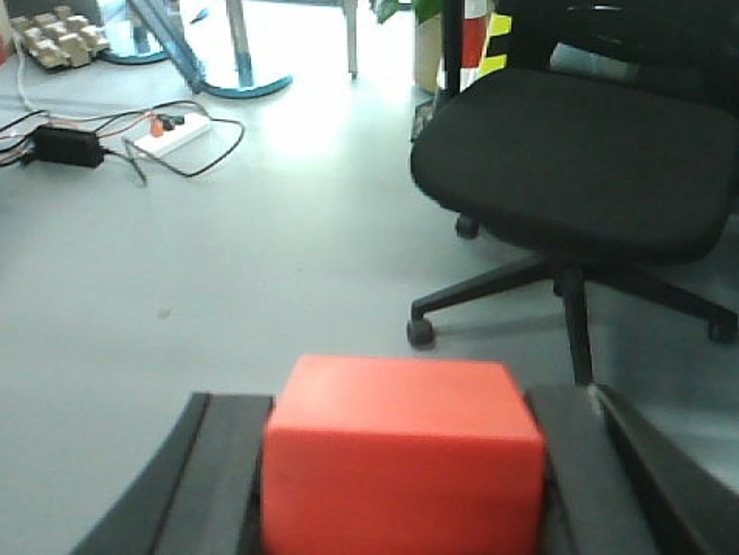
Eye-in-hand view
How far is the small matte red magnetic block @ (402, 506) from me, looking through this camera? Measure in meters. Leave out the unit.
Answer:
0.09
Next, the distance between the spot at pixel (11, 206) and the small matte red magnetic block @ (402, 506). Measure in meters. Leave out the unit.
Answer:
2.02
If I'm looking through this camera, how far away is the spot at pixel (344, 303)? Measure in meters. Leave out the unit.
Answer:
1.59
